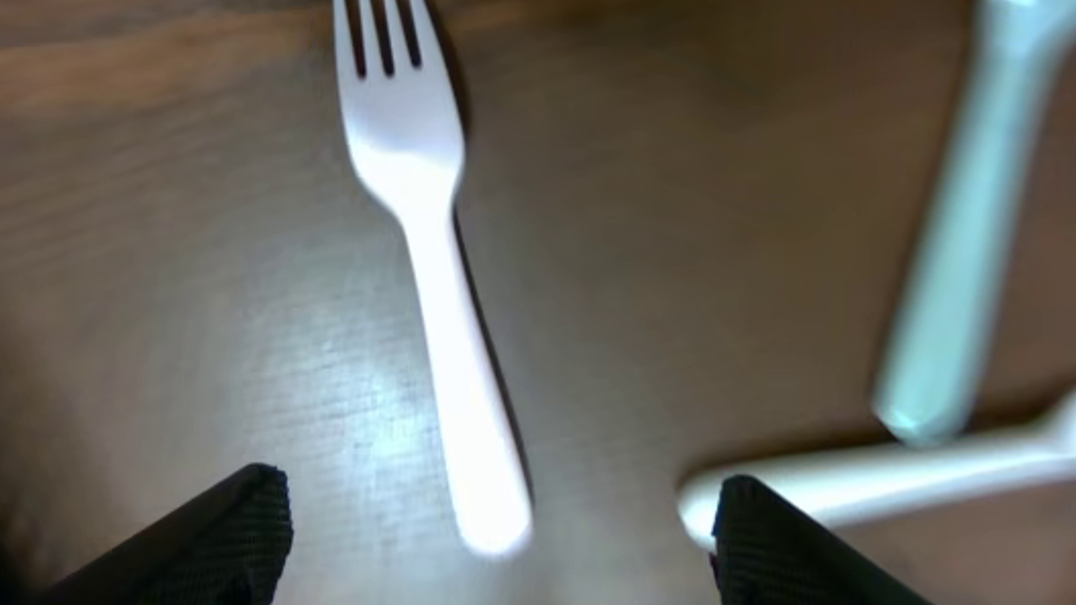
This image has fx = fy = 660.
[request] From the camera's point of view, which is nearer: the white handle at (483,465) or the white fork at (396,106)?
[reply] the white fork
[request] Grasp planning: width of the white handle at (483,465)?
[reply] 17 mm
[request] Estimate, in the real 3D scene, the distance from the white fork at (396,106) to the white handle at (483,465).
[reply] 102 mm
